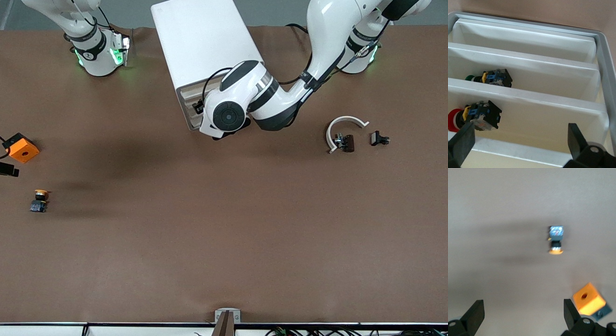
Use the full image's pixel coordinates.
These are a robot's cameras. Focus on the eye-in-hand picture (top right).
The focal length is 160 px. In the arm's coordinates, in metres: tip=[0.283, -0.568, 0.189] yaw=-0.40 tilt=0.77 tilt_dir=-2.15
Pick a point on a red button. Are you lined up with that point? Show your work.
Red button: at (476, 115)
Spot straight below the gripper: (528, 99)
Gap right in the picture ≈ -0.072 m
Gap up in the picture ≈ -0.035 m
Picture right, in the arm's axes = (cos(yaw), sin(yaw)) = (cos(-0.40), sin(-0.40)) = (0.921, -0.389)
Picture up, in the arm's axes = (-sin(yaw), cos(yaw)) = (0.389, 0.921)
Move = gap right * picture right + gap up * picture up = -0.072 * (0.921, -0.389) + (-0.035) * (0.389, 0.921) = (-0.080, -0.004) m
Goal = tip + move = (0.283, -0.568) + (-0.080, -0.004) = (0.203, -0.572) m
Distance to move = sqrt((-0.080)^2 + (-0.004)^2) = 0.080 m
Lined up (within 0.02 m)? 0.080 >= 0.02, so no
